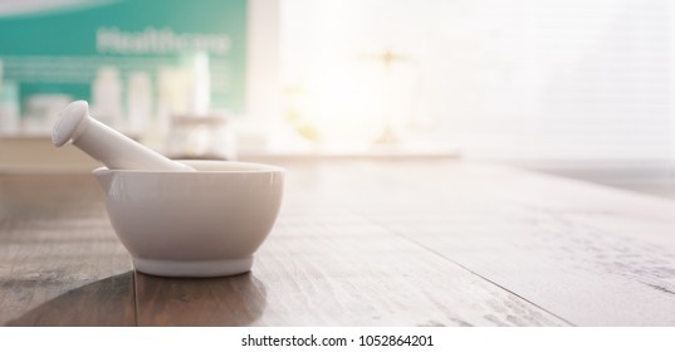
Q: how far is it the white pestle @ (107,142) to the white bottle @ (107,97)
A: About 1.51 m
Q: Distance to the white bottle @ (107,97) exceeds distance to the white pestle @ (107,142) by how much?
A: About 1.49 m
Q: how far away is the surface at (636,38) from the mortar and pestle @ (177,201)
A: About 2.22 m
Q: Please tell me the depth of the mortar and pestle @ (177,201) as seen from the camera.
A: About 0.90 m
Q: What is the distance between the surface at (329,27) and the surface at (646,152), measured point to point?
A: About 0.74 m
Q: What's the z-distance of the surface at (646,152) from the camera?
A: About 3.01 m
